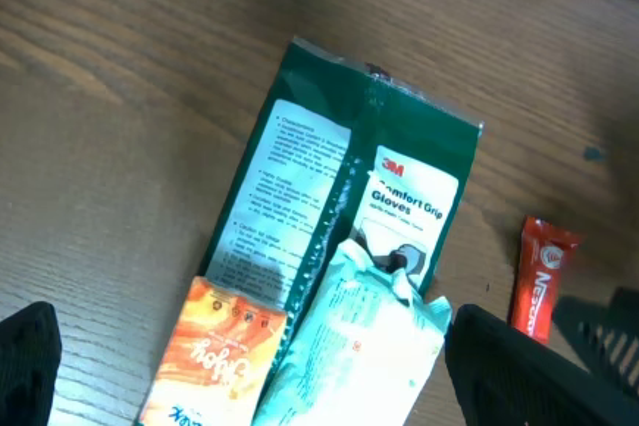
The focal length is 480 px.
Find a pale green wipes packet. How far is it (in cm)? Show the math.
Pixel: (366, 347)
Opposite edges: (298, 330), (419, 390)
Size in pixels = sqrt((419 - 298)^2 + (390 - 330)^2) = 135 px
Physical size: about 7.2 cm
Distance from the camera = focal length * physical size / size in pixels = 480 * 7.2 / 135 = 25.6 cm
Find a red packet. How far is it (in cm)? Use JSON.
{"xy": [548, 243], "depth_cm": 30.5}
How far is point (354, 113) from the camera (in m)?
0.298
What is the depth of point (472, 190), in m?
0.313
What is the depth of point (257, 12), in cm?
30.4
